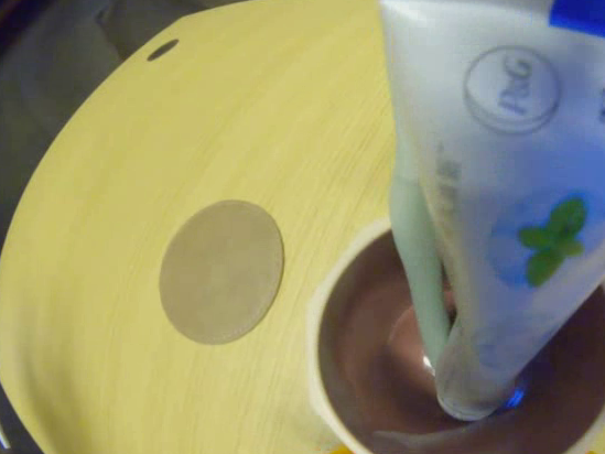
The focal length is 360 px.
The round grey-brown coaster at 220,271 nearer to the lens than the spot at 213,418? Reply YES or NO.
NO
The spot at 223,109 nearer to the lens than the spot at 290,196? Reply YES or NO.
NO
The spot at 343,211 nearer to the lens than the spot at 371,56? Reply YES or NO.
YES
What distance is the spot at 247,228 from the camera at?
approximately 8.1 in
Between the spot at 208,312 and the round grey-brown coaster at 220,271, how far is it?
approximately 1.0 in
